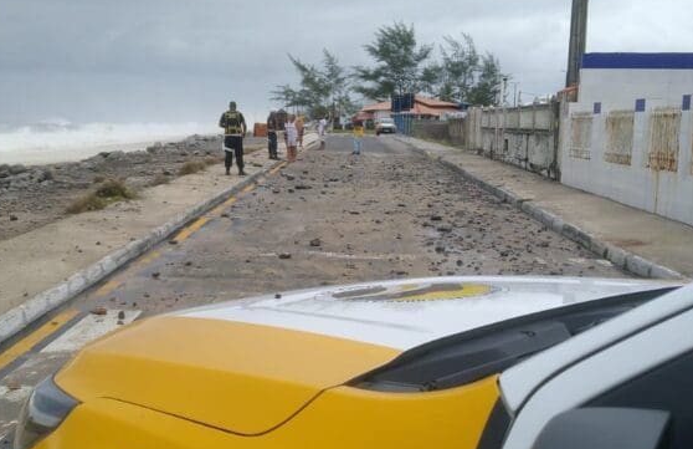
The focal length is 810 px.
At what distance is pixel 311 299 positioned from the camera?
104 inches

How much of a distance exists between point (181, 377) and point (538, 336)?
0.90 meters

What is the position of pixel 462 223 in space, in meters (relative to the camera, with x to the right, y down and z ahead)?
(1.86, -0.02, 13.00)

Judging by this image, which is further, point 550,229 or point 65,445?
point 550,229

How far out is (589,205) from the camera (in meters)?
14.5

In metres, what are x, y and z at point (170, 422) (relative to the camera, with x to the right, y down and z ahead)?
(-0.39, 0.44, 1.79)

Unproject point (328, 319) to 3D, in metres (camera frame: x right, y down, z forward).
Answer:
(-0.05, 0.25, 2.16)

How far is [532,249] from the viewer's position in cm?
1042

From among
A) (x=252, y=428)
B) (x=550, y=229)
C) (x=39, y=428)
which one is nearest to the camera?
(x=252, y=428)

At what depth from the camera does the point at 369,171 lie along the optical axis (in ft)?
83.0

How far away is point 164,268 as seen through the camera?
9.03 metres

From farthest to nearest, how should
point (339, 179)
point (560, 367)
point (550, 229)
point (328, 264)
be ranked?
point (339, 179)
point (550, 229)
point (328, 264)
point (560, 367)

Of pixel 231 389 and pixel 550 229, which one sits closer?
pixel 231 389

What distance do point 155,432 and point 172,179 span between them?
18.7 m

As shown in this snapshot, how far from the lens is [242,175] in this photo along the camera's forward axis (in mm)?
21001

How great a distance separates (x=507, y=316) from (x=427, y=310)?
22 centimetres

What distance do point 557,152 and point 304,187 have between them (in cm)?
639

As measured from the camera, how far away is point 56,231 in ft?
36.1

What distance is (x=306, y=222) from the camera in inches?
507

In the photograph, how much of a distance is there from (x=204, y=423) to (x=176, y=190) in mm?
15649

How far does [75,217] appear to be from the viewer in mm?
12570

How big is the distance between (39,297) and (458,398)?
6245 millimetres

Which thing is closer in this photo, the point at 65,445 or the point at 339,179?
the point at 65,445
